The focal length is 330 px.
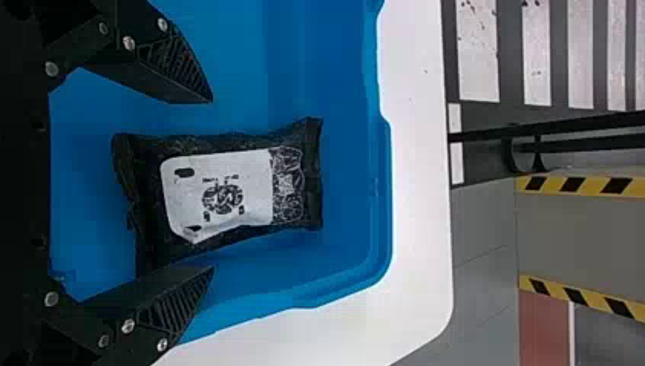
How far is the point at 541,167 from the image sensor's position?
7.210 feet

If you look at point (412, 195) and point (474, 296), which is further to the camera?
point (474, 296)

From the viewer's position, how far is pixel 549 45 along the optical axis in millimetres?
2296

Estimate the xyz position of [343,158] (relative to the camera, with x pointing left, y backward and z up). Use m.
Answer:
(-0.017, -0.257, 0.019)

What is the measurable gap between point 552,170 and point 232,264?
103.08 inches

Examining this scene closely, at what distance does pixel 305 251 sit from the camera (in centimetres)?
26.8

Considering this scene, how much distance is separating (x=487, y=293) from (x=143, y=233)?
2.134m

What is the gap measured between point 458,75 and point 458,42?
0.172 meters

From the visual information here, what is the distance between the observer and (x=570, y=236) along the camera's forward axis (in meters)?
1.840

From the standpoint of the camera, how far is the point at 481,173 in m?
1.864

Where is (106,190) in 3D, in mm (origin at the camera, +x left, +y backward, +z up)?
(133, -205, -5)

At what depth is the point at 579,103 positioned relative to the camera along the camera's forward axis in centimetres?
263.7

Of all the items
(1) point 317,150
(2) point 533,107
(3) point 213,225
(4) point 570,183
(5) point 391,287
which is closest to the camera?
(3) point 213,225

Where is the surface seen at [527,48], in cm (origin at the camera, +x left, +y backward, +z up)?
(-132.8, -211.2, 87.4)

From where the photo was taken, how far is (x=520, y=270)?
2.113 metres

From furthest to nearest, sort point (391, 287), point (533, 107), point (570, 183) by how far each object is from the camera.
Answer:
point (533, 107) → point (570, 183) → point (391, 287)

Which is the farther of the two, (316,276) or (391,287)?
(391,287)

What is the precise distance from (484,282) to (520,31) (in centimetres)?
157.2

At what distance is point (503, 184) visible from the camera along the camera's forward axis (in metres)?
2.000

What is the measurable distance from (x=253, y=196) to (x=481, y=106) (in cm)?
190.4

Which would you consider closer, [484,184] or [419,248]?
[419,248]

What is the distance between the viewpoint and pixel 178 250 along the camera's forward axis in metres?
0.204

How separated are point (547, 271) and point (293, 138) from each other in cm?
229.7
